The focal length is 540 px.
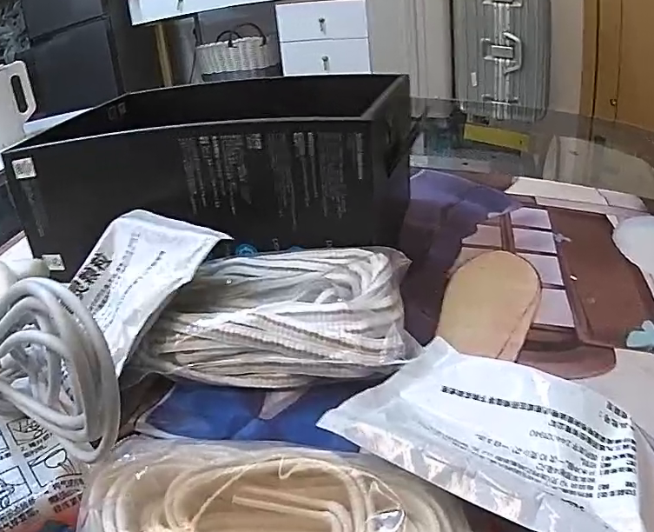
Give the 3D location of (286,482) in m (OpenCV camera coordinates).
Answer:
(-0.009, 0.046, 0.108)

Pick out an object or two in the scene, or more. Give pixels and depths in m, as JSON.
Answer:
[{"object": "box", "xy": [217, 162], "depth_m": 0.198}]

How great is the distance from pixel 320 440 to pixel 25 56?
9.079ft

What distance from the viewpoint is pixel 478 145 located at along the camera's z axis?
42.2cm

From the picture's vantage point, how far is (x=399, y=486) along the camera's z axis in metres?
0.10

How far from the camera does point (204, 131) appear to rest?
193 mm

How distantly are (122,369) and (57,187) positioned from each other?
10.7 centimetres

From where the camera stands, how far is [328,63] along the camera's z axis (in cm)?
195.9

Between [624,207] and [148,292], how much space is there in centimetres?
28.7

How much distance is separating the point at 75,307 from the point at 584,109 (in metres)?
2.51

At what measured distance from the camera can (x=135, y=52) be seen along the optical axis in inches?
85.43

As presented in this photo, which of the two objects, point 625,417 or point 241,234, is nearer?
point 625,417

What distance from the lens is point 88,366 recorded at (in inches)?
3.64

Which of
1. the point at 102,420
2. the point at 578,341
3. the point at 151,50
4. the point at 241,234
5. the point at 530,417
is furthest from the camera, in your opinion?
the point at 151,50

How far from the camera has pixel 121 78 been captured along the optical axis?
2140 mm

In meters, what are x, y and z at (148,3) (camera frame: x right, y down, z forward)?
(-0.710, -1.142, 1.964)

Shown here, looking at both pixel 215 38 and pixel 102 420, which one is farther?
pixel 215 38

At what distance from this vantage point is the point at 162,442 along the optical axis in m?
0.12
